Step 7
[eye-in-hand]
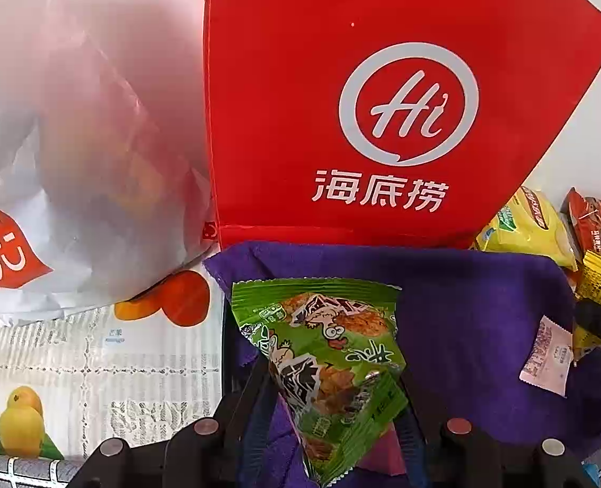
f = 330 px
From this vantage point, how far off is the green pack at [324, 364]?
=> approx. 9 centimeters
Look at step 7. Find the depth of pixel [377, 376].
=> approx. 8 centimeters
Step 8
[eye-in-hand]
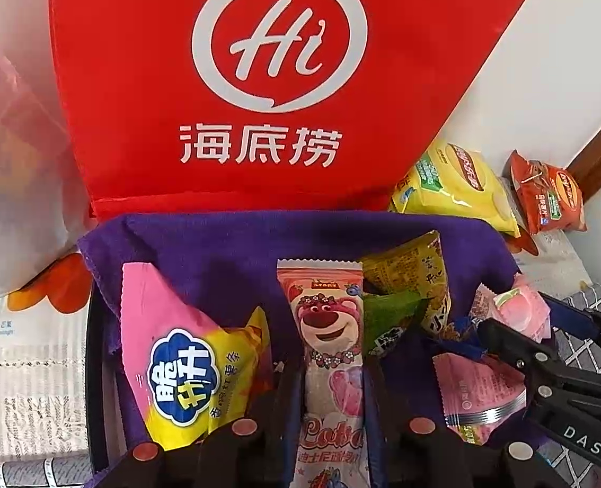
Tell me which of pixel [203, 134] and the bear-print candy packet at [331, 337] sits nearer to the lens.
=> the bear-print candy packet at [331, 337]
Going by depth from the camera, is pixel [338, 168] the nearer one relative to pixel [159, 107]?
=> no
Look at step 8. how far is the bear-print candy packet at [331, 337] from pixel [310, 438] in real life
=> approx. 4 centimeters
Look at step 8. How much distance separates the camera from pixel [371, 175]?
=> approx. 22 centimeters
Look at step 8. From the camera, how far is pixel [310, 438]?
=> approx. 10 centimeters
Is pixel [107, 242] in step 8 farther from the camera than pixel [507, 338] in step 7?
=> no
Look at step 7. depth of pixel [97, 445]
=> approx. 16 centimeters
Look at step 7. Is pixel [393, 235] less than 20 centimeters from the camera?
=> no
